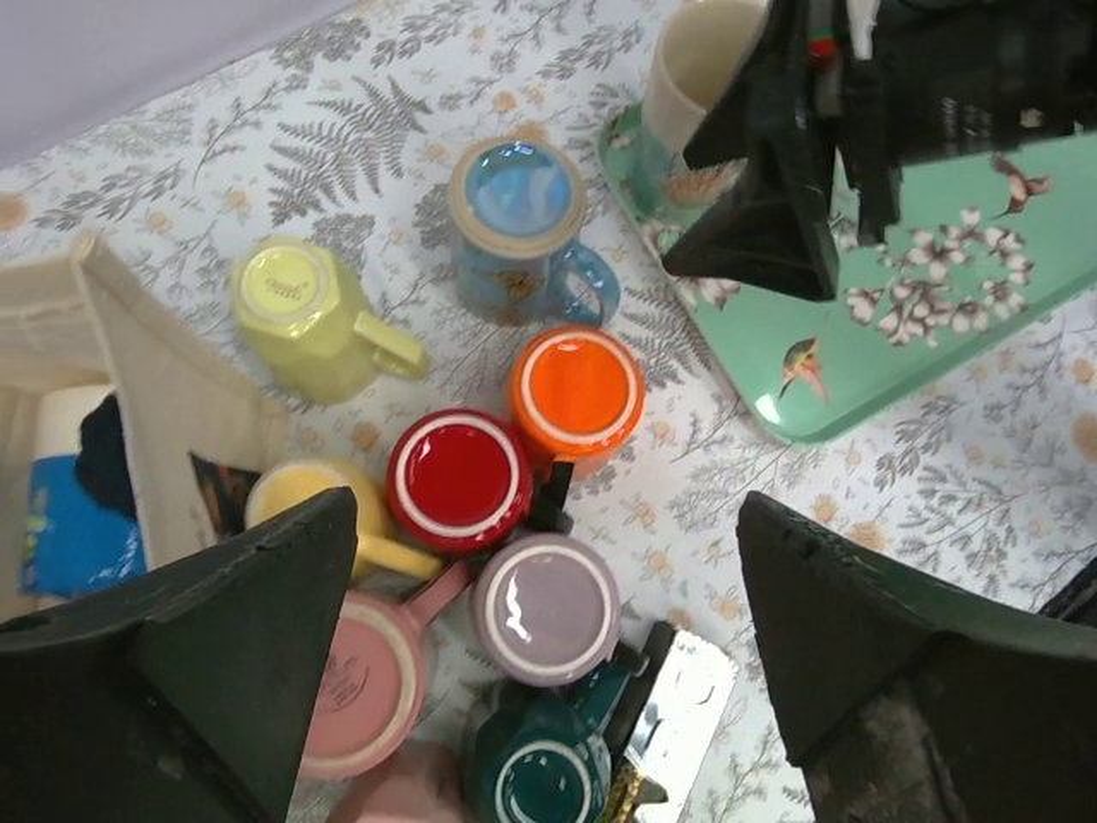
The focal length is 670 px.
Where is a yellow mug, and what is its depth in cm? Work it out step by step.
Location: (302, 307)
Edge pixels: (275, 373), (362, 290)
Span in the image = √((362 − 275)² + (373 − 290)²) = 120 px
Physical span ≈ 7.2 cm
Depth = focal length × physical span ÷ span in the image = 670 × 7.2 ÷ 120 = 40.2 cm
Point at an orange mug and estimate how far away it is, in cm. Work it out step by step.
Location: (576, 378)
Edge pixels: (511, 402), (643, 402)
Span in the image = 643 − 511 = 132 px
Physical span ≈ 8.0 cm
Depth = focal length × physical span ÷ span in the image = 670 × 8.0 ÷ 132 = 40.6 cm
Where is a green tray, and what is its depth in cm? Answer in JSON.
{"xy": [981, 261], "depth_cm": 55.0}
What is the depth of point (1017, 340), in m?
0.541
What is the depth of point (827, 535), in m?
0.112
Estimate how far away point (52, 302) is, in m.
0.233
